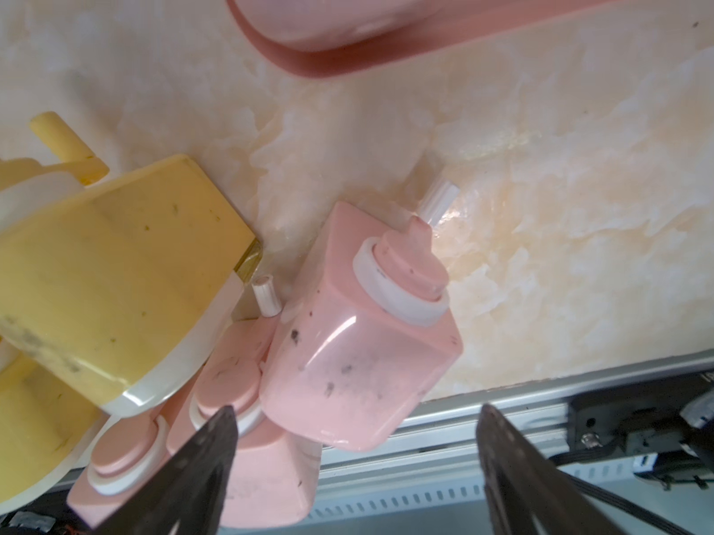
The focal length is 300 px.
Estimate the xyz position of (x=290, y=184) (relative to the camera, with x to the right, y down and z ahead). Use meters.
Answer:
(-0.033, -0.039, 0.149)

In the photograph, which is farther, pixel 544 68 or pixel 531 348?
pixel 531 348

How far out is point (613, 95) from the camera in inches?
5.03

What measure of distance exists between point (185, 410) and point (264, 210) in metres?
0.095

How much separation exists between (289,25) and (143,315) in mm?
113

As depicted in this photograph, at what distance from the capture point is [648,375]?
0.210 metres

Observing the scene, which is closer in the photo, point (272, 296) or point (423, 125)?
point (423, 125)

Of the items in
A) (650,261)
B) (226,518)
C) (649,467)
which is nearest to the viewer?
(226,518)

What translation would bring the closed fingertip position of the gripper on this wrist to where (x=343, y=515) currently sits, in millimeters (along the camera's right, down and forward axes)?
(-14, 187, 216)

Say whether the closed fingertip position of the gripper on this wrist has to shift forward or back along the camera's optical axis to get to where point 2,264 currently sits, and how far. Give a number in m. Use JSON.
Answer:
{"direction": "back", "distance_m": 0.022}

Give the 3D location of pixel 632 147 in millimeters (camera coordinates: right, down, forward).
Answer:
(129, -52, 138)

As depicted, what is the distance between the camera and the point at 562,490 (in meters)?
0.071

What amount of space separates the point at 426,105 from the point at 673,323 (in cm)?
20.2

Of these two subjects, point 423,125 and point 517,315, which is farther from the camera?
point 517,315

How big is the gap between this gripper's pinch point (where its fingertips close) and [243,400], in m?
0.054

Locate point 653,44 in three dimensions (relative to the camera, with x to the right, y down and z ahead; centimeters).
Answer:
(12.1, -8.5, 11.9)

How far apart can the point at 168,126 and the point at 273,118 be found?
0.049 metres

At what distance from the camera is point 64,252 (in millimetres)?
79

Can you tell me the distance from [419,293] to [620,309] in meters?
0.169

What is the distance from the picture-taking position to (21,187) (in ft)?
0.258

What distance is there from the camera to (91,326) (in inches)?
3.32

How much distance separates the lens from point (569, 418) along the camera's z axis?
23.3 cm

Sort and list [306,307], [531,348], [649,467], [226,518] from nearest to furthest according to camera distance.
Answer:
[306,307] → [226,518] → [531,348] → [649,467]

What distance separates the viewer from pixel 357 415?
0.348ft

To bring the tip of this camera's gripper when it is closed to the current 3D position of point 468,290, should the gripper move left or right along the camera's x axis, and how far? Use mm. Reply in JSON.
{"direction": "right", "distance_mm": 66}

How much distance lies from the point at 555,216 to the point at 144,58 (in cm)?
20.4

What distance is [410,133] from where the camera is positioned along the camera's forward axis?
0.136 metres
